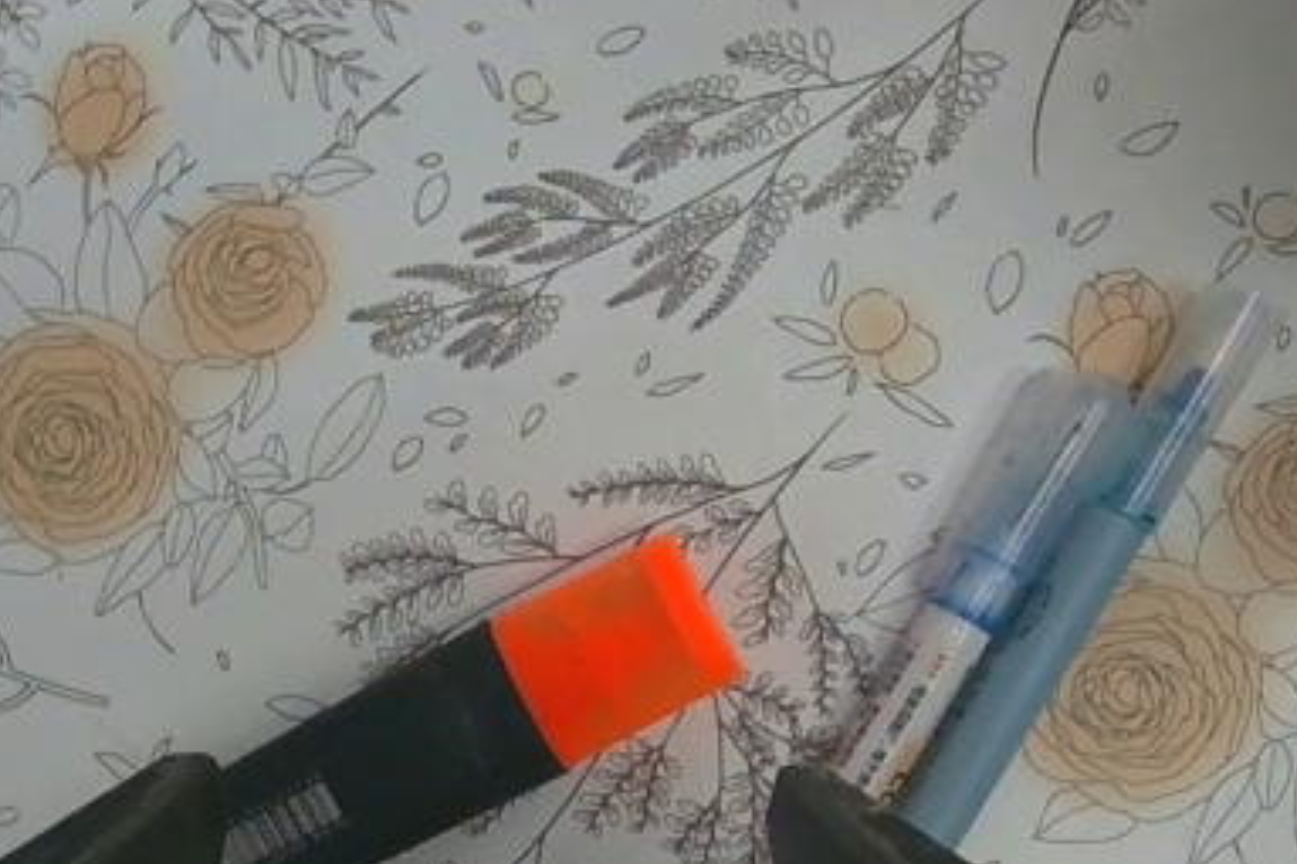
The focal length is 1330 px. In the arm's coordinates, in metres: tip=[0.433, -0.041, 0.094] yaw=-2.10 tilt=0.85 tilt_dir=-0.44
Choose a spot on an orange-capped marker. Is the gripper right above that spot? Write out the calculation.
Orange-capped marker: at (618, 648)
Going straight down, the gripper lands at: (534, 734)
Gap right in the picture ≈ 0.013 m
Gap up in the picture ≈ 0.013 m
Picture right, in the arm's axes = (cos(yaw), sin(yaw)) = (cos(-2.10), sin(-2.10)) = (-0.505, -0.863)
Picture up, in the arm's axes = (-sin(yaw), cos(yaw)) = (0.863, -0.505)
Move = gap right × picture right + gap up × picture up = 0.013 × (-0.505, -0.863) + 0.013 × (0.863, -0.505) = (0.005, -0.018) m
New position = tip + move = (0.433, -0.041) + (0.005, -0.018) = (0.438, -0.059) m
Length of the move = √(0.005² + (-0.018)²) = 0.019 m
Lined up (within 0.02 m)? 0.019 < 0.02, so yes
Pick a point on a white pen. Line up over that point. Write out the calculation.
White pen: at (1061, 415)
Going straight down, the gripper lands at: (534, 734)
Gap right in the picture ≈ 0.081 m
Gap up in the picture ≈ 0.050 m
Picture right, in the arm's axes = (cos(yaw), sin(yaw)) = (cos(-2.10), sin(-2.10)) = (-0.505, -0.863)
Picture up, in the arm's axes = (-sin(yaw), cos(yaw)) = (0.863, -0.505)
Move = gap right × picture right + gap up × picture up = 0.081 × (-0.505, -0.863) + 0.050 × (0.863, -0.505) = (0.002, -0.095) m
New position = tip + move = (0.433, -0.041) + (0.002, -0.095) = (0.435, -0.136) m
Length of the move = √(0.002² + (-0.095)²) = 0.095 m
Lined up to begin with (within 0.02 m)? 0.095 ≥ 0.02, so no
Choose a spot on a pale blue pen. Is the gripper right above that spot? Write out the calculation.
Pale blue pen: at (1227, 326)
Going straight down, the gripper lands at: (534, 734)
Gap right in the picture ≈ 0.104 m
Gap up in the picture ≈ 0.063 m
Picture right, in the arm's axes = (cos(yaw), sin(yaw)) = (cos(-2.10), sin(-2.10)) = (-0.505, -0.863)
Picture up, in the arm's axes = (-sin(yaw), cos(yaw)) = (0.863, -0.505)
Move = gap right × picture right + gap up × picture up = 0.104 × (-0.505, -0.863) + 0.063 × (0.863, -0.505) = (0.002, -0.122) m
New position = tip + move = (0.433, -0.041) + (0.002, -0.122) = (0.435, -0.163) m
Length of the move = √(0.002² + (-0.122)²) = 0.122 m
Lined up (within 0.02 m)? 0.122 ≥ 0.02, so no
